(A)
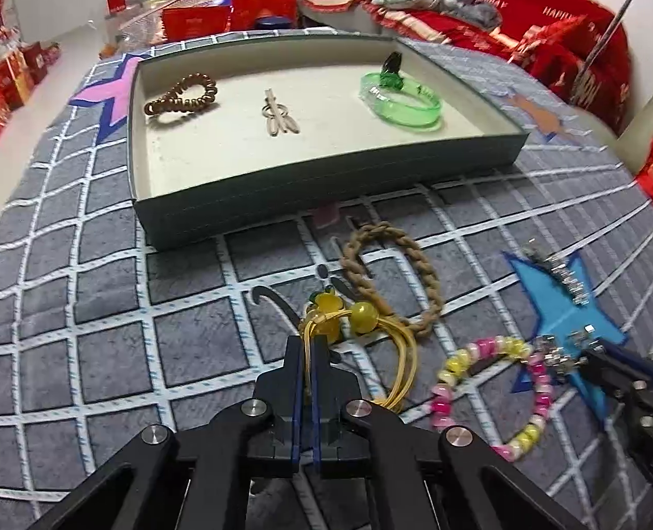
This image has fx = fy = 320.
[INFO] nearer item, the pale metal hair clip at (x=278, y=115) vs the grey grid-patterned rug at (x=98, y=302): the grey grid-patterned rug
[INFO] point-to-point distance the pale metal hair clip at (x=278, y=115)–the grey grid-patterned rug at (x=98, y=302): 177 millimeters
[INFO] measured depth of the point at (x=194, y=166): 183 millimeters
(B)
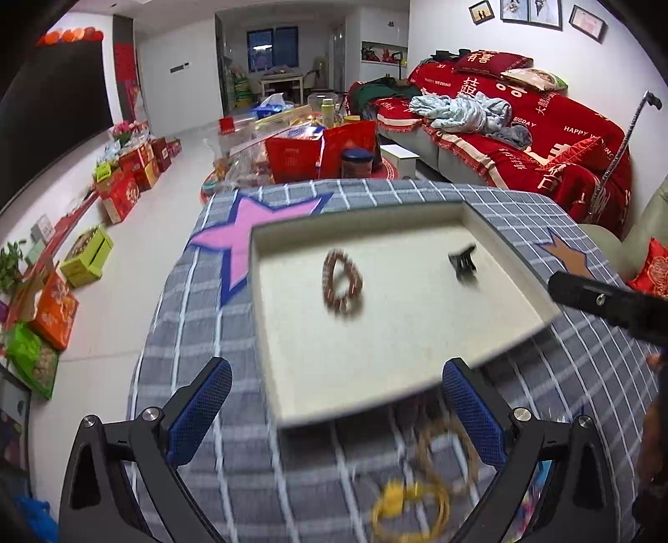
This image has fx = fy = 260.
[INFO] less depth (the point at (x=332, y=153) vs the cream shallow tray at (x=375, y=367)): the cream shallow tray at (x=375, y=367)
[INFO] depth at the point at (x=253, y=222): 333 millimeters
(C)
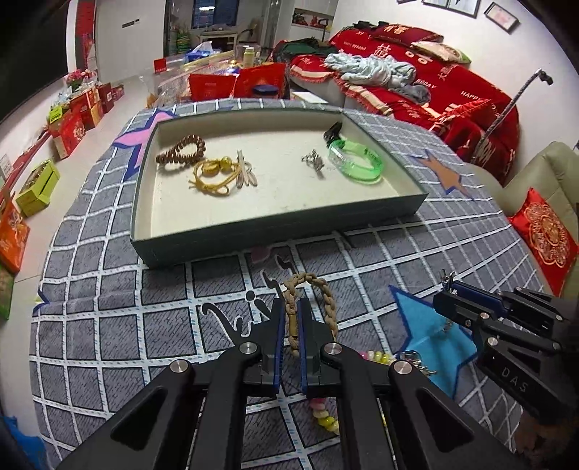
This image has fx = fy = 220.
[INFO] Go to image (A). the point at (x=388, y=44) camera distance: 309 millimeters
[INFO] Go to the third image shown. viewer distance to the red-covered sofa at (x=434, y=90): 1094 millimeters
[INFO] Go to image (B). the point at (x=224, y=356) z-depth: 204 millimeters
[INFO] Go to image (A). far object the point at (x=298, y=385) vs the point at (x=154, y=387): the point at (x=154, y=387)
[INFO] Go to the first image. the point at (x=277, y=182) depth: 146 millimeters
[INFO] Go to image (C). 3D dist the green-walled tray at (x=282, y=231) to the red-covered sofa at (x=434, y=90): 1820 millimeters
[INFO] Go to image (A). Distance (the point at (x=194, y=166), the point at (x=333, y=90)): 150 millimeters
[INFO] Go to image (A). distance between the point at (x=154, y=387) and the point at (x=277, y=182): 107 millimeters
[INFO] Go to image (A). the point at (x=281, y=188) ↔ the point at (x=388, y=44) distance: 290 millimeters
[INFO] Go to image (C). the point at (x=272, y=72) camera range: 613 millimeters
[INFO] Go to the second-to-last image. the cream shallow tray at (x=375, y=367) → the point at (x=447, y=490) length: 116 millimeters
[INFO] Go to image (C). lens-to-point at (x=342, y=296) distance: 166 millimeters
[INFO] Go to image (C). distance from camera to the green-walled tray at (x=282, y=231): 175 millimeters
